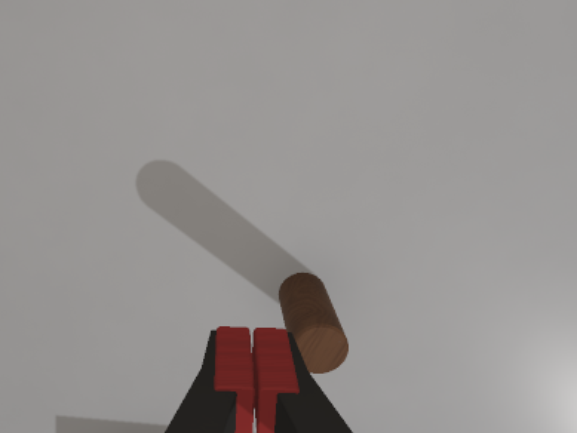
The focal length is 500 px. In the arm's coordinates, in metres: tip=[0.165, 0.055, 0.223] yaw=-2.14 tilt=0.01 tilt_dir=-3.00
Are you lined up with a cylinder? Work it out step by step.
Cylinder: pixel (313, 322)
Going straight down, the gripper lands at: (238, 217)
Error right in the image ≈ 0.034 m
Error up in the image ≈ -0.031 m
Image right, in the arm's axes = (cos(yaw), sin(yaw)) = (cos(-2.14), sin(-2.14)) = (-0.539, -0.842)
Image up, in the arm's axes = (-sin(yaw), cos(yaw)) = (0.842, -0.539)
Move = error right × image right + error up × image up = 0.034 × (-0.539, -0.842) + (-0.031) × (0.842, -0.539) = (-0.044, -0.012) m
New position = tip + move = (0.165, 0.055) + (-0.044, -0.012) = (0.121, 0.043) m
Length of the move = √((-0.044)² + (-0.012)²) = 0.046 m
Lined up (within 0.02 m)? 0.046 ≥ 0.02, so no
